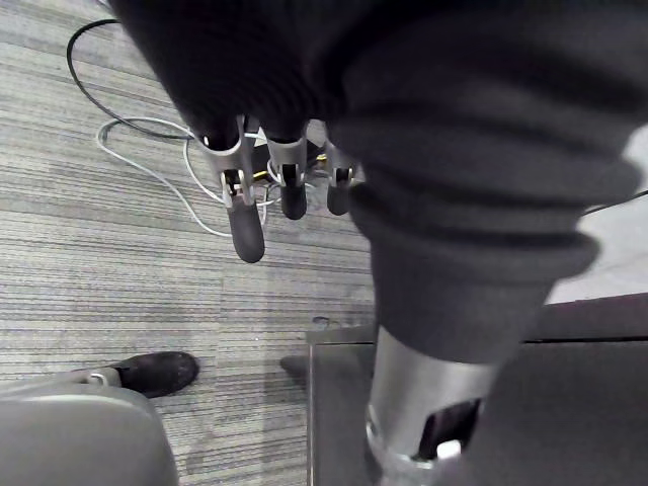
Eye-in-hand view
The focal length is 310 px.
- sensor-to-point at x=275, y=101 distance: 8 cm.
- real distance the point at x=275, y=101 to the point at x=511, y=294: 7 cm.
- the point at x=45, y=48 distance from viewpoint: 57 cm.
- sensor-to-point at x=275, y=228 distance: 66 cm.
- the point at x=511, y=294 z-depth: 7 cm.
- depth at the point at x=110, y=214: 56 cm.
